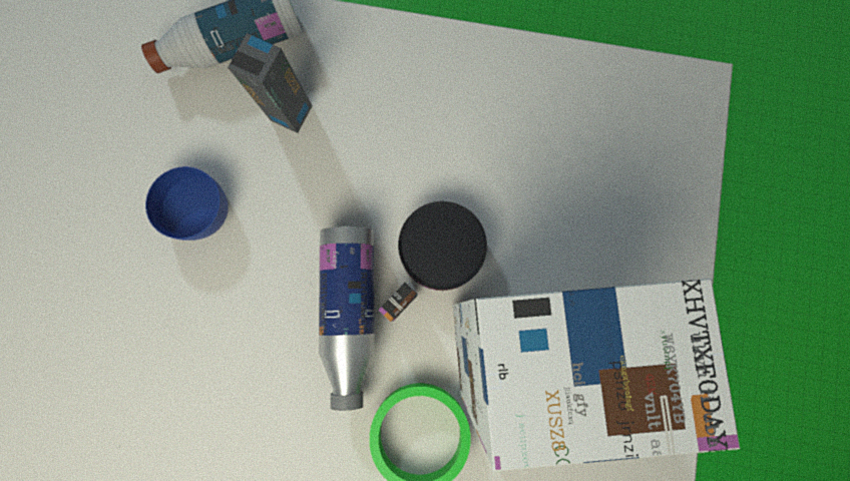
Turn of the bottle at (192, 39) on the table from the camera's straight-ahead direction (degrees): 68
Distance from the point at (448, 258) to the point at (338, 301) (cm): 11
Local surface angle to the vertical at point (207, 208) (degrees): 90
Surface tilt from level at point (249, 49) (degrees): 0
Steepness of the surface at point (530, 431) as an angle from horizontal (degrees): 0
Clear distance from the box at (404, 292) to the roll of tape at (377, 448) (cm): 6
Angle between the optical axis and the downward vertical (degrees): 8
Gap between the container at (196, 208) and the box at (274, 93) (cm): 8
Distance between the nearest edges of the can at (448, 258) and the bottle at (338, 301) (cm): 2
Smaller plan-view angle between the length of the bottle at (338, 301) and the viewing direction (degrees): 2
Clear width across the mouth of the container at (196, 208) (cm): 7
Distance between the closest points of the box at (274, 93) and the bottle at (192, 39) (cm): 5
